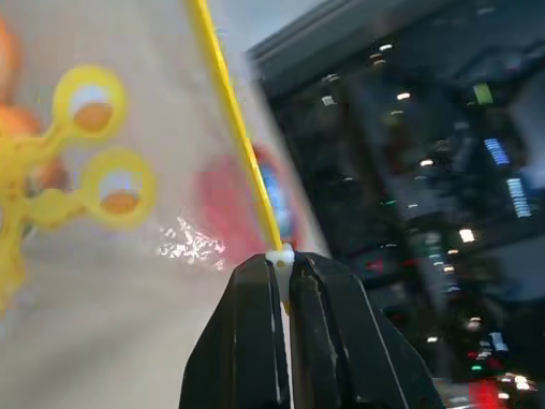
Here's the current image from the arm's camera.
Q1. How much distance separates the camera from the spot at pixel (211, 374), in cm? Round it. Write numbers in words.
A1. six centimetres

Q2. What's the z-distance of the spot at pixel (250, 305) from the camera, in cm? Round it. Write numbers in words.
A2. seven centimetres

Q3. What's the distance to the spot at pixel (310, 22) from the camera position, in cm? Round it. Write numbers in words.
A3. seventy centimetres

